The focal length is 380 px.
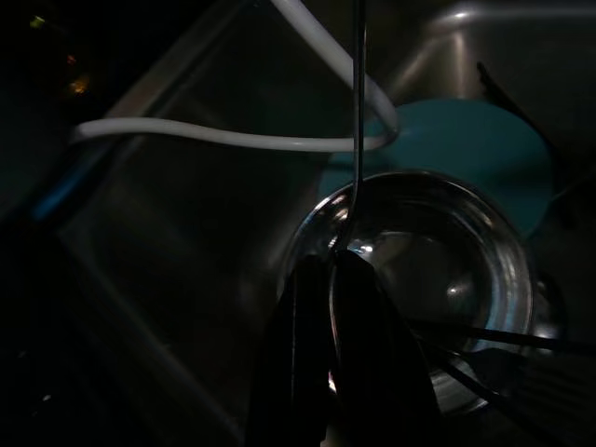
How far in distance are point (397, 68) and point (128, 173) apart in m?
0.36

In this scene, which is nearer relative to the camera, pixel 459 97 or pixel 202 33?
pixel 202 33

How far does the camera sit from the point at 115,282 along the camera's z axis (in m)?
0.22

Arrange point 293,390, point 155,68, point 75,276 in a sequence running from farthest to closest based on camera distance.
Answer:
1. point 155,68
2. point 75,276
3. point 293,390

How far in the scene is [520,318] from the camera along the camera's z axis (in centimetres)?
24.1

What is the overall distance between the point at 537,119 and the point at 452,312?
0.844 ft

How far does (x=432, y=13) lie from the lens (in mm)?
472

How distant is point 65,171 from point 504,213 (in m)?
0.30

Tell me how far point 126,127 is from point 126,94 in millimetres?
36

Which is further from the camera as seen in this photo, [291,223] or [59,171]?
[291,223]

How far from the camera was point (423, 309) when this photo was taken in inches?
10.03

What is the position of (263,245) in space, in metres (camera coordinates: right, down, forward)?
(-0.040, 0.024, 0.388)

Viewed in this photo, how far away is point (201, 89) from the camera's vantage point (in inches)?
12.41

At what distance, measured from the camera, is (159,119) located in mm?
291

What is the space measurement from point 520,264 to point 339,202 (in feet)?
0.43

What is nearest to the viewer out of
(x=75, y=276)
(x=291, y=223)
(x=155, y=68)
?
(x=75, y=276)

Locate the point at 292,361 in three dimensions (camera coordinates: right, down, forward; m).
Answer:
(-0.002, 0.027, 0.074)

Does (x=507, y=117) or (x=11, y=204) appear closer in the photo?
(x=11, y=204)

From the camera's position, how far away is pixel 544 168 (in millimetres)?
342

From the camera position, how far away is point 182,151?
1.010 feet

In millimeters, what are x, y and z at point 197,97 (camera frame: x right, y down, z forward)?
(-87, -104, 315)

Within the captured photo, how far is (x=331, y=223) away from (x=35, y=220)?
0.20 m

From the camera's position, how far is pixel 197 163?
318 mm
